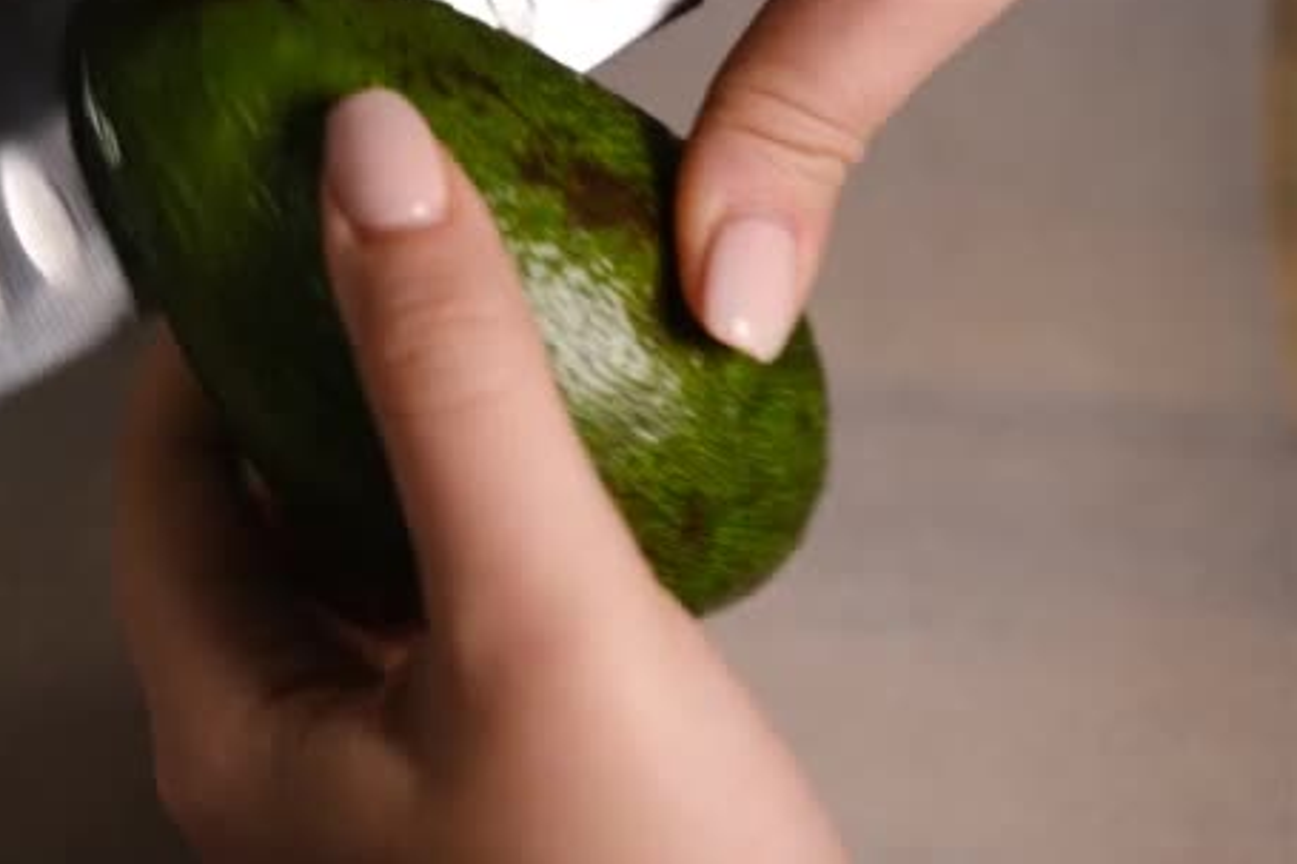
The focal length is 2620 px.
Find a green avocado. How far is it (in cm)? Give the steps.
Position in the image: (554, 195)
Endpoints: (81, 12), (799, 531)
Size in the image = √((799 - 81)² + (531 - 12)²) = 886 px
True size ≈ 11.0 cm
Distance from the camera = focal length · true size / size in the image = 2620 · 11.0 / 886 = 32.5 cm
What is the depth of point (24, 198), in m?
0.389
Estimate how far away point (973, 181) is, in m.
0.478
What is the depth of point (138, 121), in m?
0.324
